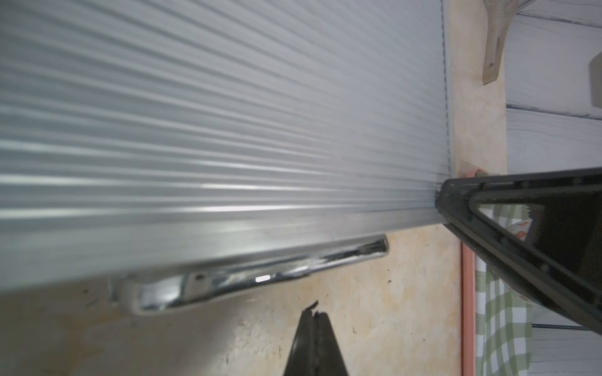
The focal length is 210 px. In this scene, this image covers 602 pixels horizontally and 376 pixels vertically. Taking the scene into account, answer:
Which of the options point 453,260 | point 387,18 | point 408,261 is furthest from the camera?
point 453,260

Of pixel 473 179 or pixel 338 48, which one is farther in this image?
pixel 473 179

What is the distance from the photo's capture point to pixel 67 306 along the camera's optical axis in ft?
0.24

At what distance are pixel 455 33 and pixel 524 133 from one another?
0.31m

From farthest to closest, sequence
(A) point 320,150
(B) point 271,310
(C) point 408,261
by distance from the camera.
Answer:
(C) point 408,261 → (B) point 271,310 → (A) point 320,150

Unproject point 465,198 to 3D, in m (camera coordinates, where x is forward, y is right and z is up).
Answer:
(0.099, 0.075, -0.001)

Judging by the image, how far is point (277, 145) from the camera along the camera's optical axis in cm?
6.2

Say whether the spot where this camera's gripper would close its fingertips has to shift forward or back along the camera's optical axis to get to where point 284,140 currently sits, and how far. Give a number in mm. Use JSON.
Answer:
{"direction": "back", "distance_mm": 32}

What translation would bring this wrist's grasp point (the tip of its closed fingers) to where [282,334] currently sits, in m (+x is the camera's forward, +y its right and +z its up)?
(0.025, -0.014, -0.023)

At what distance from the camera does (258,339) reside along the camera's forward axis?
0.367 ft

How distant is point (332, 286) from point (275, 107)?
11.9cm

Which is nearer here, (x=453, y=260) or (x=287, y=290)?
(x=287, y=290)

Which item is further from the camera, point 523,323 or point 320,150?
point 523,323

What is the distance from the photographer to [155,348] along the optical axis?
0.09 meters

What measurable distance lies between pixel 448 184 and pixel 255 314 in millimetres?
116

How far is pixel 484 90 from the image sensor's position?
0.36 m

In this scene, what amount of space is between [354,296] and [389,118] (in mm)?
120

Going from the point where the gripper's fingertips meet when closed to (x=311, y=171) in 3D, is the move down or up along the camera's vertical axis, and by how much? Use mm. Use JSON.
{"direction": "up", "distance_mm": 58}

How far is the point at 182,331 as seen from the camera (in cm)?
9.2

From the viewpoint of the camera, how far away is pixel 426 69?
11.0 centimetres

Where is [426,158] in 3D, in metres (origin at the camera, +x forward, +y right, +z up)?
(0.105, 0.060, 0.018)

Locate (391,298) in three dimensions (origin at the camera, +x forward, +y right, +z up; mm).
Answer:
(182, 74, -83)

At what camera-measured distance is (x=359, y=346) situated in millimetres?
157

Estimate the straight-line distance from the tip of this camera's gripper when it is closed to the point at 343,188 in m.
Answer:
0.06

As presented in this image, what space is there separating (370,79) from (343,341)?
153mm

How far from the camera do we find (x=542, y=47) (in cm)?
43.4

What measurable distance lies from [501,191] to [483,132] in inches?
13.16
